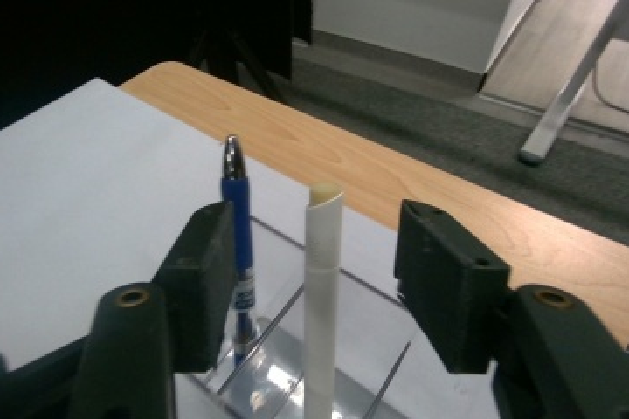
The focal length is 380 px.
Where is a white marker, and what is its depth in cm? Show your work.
Position in the image: (324, 288)
Endpoints: (305, 300), (338, 302)
Span in pixels = sqrt((338 - 305)^2 + (302 - 300)^2) = 33 px
Actual span ≈ 1.2 cm
Distance = focal length * actual span / span in pixels = 380 * 1.2 / 33 = 13.8 cm
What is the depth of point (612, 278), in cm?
26.2
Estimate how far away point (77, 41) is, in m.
0.992
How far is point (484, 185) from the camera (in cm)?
117.2
